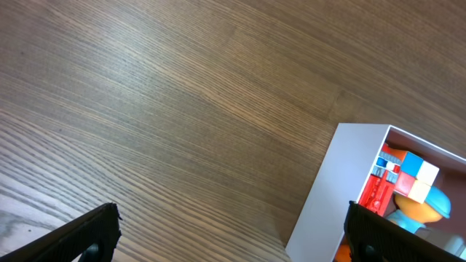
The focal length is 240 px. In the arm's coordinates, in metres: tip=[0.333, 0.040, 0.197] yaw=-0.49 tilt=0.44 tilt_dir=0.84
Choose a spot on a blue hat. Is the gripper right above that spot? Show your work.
Blue hat: at (437, 200)
Spot straight below the gripper: (213, 153)
Error right in the image ≈ 0.280 m
Error up in the image ≈ -0.057 m
Image right, in the arm's axes = (cos(yaw), sin(yaw)) = (cos(-0.49), sin(-0.49)) = (0.882, -0.471)
Image up, in the arm's axes = (-sin(yaw), cos(yaw)) = (0.471, 0.882)
Move = error right * image right + error up * image up = 0.280 * (0.882, -0.471) + (-0.057) * (0.471, 0.882) = (0.220, -0.182) m
Target = tip + move = (0.333, 0.040) + (0.220, -0.182) = (0.553, -0.142) m
Distance to move = sqrt(0.220^2 + (-0.182)^2) = 0.286 m
Lined up (within 0.02 m)? 0.286 >= 0.02, so no
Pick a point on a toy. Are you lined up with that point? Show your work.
Toy: at (415, 214)
Spot straight below the gripper: (213, 153)
Error right in the image ≈ 0.262 m
Error up in the image ≈ -0.079 m
Image right, in the arm's axes = (cos(yaw), sin(yaw)) = (cos(-0.49), sin(-0.49)) = (0.882, -0.471)
Image up, in the arm's axes = (-sin(yaw), cos(yaw)) = (0.471, 0.882)
Move = error right * image right + error up * image up = 0.262 * (0.882, -0.471) + (-0.079) * (0.471, 0.882) = (0.194, -0.193) m
Target = tip + move = (0.333, 0.040) + (0.194, -0.193) = (0.527, -0.153) m
Distance to move = sqrt(0.194^2 + (-0.193)^2) = 0.274 m
Lined up (within 0.02 m)? 0.274 >= 0.02, so no
